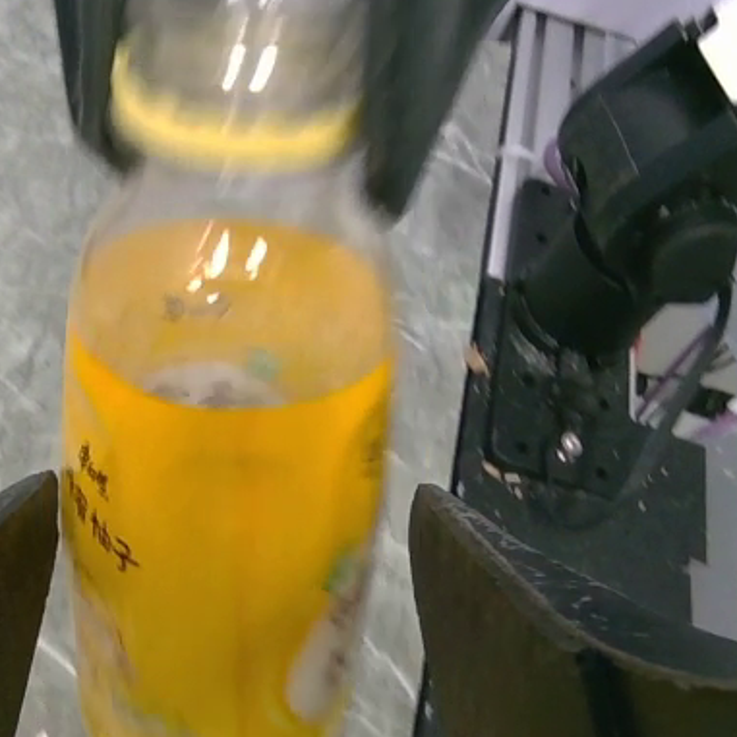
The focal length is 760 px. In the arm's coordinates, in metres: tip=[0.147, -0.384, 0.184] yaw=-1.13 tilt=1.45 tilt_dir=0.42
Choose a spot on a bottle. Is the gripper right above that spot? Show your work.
Bottle: pixel (231, 337)
Going straight down, the gripper lands at: (234, 499)
Error right in the picture ≈ -0.008 m
Error up in the picture ≈ -0.008 m (measured parallel to the ground, though from here the point appears above the landing spot)
Picture right, in the arm's axes = (cos(yaw), sin(yaw)) = (cos(-1.13), sin(-1.13)) = (0.427, -0.904)
Picture up, in the arm's axes = (-sin(yaw), cos(yaw)) = (0.904, 0.427)
Move = error right × picture right + error up × picture up = -0.008 × (0.427, -0.904) + (-0.008) × (0.904, 0.427) = (-0.011, 0.004) m
Target = tip + move = (0.147, -0.384) + (-0.011, 0.004) = (0.136, -0.380) m
Length of the move = √((-0.011)² + 0.004²) = 0.012 m
Lined up (within 0.02 m)? 0.012 < 0.02, so yes
